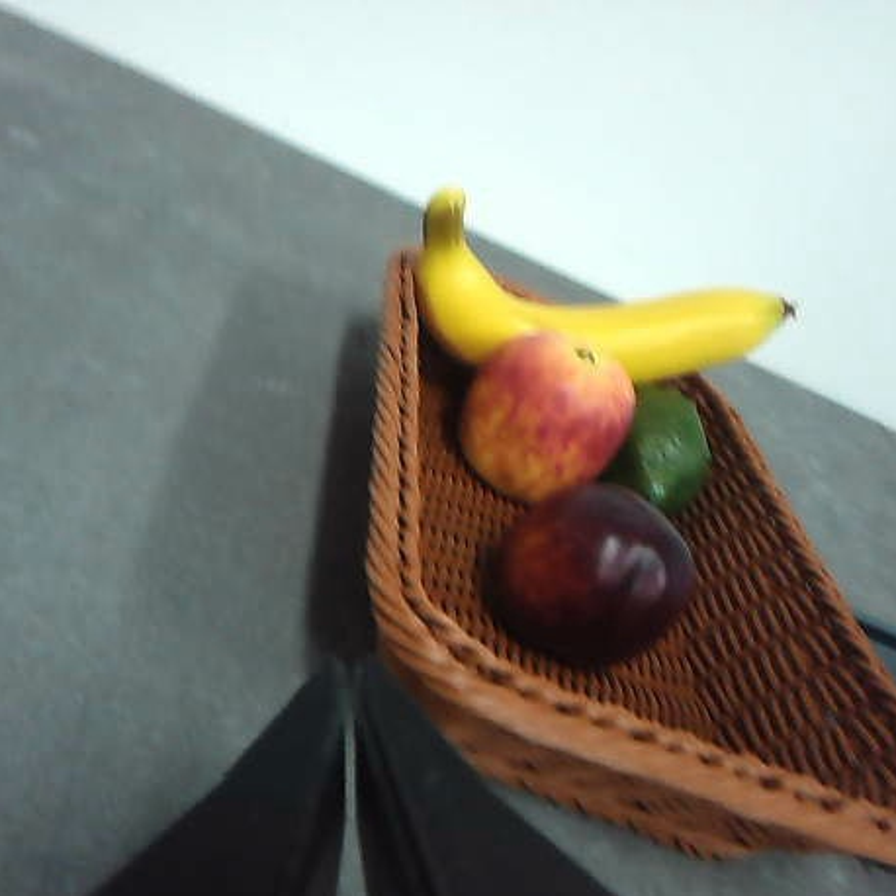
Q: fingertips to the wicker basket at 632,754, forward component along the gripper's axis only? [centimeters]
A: Approx. 8 centimeters.
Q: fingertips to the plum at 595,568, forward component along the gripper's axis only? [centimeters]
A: Approx. 15 centimeters.
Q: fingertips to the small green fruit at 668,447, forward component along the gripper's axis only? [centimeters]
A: Approx. 27 centimeters.
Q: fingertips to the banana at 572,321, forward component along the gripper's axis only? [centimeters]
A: Approx. 31 centimeters.
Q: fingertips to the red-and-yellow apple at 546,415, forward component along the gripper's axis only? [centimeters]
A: Approx. 24 centimeters.
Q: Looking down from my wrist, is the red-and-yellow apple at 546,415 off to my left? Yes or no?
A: No.
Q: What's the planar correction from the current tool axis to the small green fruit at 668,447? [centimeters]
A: Right 14 centimeters, then down 6 centimeters.
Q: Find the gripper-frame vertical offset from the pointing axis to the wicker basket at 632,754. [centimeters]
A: Down 7 centimeters.
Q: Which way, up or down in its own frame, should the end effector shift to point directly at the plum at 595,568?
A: Down.
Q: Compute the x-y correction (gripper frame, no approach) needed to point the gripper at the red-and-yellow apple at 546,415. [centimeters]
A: Right 8 centimeters, then down 3 centimeters.
